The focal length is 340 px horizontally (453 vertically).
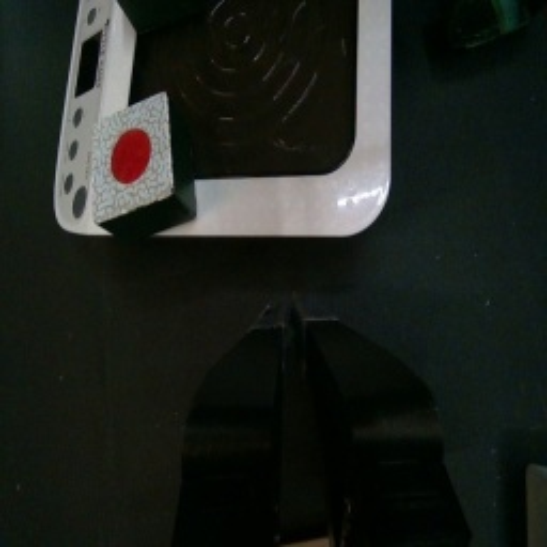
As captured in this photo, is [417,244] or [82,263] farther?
[82,263]

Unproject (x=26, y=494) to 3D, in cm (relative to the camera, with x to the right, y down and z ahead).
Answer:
(-14.1, 9.5, 18.8)

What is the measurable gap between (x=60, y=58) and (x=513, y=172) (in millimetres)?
296

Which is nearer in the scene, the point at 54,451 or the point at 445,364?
the point at 445,364

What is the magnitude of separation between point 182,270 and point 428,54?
16.3 cm

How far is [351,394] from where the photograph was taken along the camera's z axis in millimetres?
78

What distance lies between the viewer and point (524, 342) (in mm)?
149

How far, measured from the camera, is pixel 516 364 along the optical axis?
14.8 centimetres

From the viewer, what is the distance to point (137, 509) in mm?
174

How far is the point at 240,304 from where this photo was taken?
181 mm

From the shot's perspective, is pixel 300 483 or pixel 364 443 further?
pixel 300 483

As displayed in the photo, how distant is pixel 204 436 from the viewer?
0.071 meters

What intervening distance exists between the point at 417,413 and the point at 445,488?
1.2 cm

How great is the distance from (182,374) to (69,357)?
75 mm

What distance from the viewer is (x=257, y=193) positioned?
0.156 m

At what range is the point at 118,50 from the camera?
0.191m

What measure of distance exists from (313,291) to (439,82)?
4.24 inches

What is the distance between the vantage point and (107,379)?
7.49 inches

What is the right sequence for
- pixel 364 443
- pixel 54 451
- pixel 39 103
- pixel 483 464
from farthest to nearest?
pixel 39 103 → pixel 54 451 → pixel 483 464 → pixel 364 443

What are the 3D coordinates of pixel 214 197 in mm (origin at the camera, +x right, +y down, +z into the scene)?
(-29, -27, 161)

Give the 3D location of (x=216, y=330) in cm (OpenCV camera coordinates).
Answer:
(-3.1, 2.3, 18.1)

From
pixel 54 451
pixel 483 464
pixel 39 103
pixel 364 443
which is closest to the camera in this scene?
pixel 364 443

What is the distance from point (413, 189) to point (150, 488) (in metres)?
0.179
